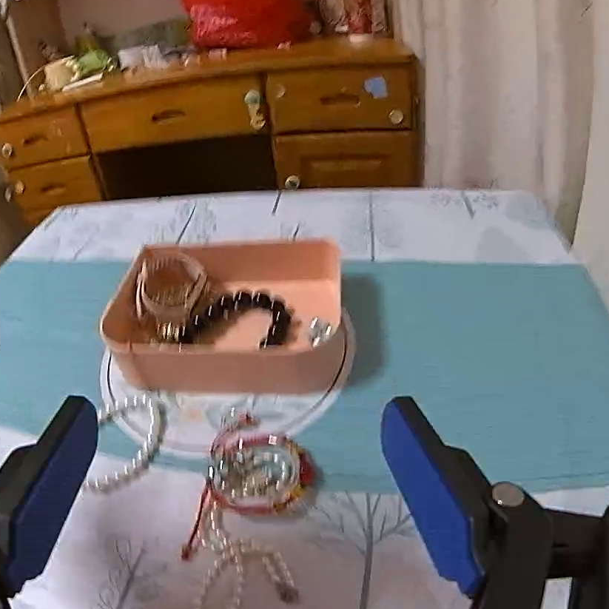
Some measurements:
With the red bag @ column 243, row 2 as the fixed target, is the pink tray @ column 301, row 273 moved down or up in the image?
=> Up.
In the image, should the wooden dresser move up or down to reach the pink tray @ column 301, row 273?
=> Down.
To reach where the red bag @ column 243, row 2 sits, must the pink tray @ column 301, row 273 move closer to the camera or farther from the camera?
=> Farther.
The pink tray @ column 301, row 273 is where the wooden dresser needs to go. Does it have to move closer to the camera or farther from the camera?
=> Closer.
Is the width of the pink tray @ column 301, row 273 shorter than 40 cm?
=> Yes.
